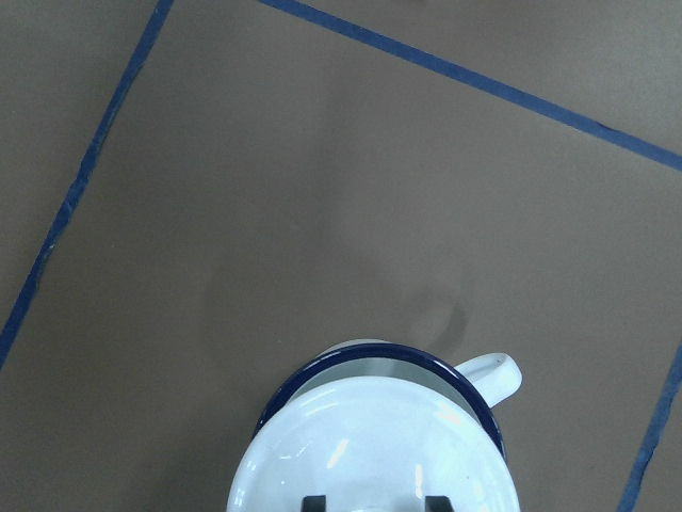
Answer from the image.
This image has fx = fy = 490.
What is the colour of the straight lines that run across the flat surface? Dark blue
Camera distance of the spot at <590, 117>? 31.8 centimeters
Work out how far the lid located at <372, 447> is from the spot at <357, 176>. 19.1 centimeters
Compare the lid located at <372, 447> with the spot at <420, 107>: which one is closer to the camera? the lid located at <372, 447>
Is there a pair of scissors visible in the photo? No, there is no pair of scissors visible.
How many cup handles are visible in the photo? One handle
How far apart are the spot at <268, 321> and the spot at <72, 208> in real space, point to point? 14.4 centimeters
